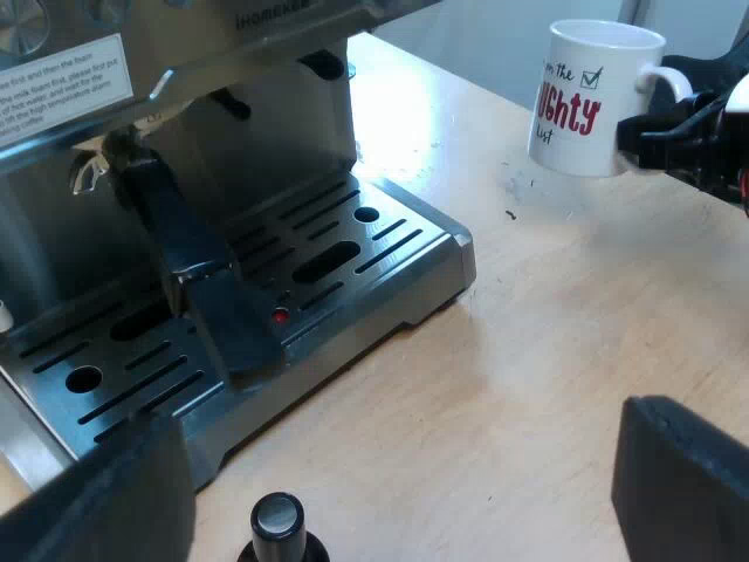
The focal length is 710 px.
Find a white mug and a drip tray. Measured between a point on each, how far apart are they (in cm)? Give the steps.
White mug: at (591, 100), depth: about 48.8 cm
Drip tray: at (386, 240), depth: about 49.3 cm
Gap in the image plane: about 16.9 cm
Depth gap = 49.3 - 48.8 = 0.5 cm
Total distance = sqrt(gap in the image plane^2 + depth gap^2) = sqrt(16.9^2 + 0.5^2) = 16.9 cm
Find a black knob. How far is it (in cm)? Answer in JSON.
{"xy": [279, 521], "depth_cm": 32.6}
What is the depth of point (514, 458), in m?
0.44
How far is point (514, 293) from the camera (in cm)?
54.7
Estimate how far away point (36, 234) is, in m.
0.38
